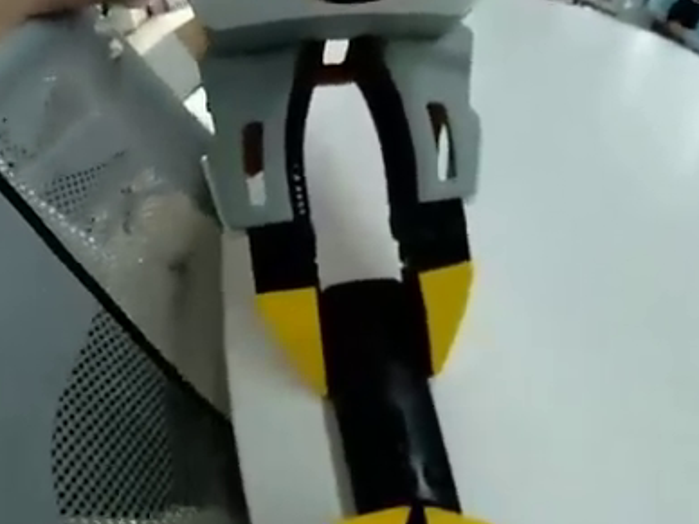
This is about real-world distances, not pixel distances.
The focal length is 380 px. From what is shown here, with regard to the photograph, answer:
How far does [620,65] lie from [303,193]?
50.0cm

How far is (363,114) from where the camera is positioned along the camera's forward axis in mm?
251

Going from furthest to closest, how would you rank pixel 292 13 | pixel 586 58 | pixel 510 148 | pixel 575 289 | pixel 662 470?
1. pixel 586 58
2. pixel 510 148
3. pixel 575 289
4. pixel 662 470
5. pixel 292 13

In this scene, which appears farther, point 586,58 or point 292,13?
point 586,58

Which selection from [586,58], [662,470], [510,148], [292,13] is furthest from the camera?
[586,58]

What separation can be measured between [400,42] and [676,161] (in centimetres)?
30.8

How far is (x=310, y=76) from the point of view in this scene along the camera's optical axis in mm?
117

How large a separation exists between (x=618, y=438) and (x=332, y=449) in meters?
0.12

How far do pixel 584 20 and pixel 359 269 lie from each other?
2.176ft

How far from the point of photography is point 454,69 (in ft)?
0.36

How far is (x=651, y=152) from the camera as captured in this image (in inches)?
9.71

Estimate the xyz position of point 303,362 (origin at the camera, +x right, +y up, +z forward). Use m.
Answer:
(-0.016, -0.035, 0.129)

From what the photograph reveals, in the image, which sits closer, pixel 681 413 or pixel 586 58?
pixel 681 413

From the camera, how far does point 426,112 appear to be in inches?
4.53

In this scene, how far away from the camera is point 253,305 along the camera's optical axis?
0.17m

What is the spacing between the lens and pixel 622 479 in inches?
4.41

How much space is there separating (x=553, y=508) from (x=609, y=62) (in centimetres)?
51.4

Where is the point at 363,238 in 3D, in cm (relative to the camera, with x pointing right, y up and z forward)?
(0.6, 1.1, 18.7)

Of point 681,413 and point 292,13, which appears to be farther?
point 681,413

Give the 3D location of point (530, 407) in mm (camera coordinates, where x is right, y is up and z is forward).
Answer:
(74, -59, 136)

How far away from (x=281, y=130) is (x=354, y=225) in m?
0.09

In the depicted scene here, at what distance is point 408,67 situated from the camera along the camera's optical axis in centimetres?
11.1

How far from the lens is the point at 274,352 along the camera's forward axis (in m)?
0.15
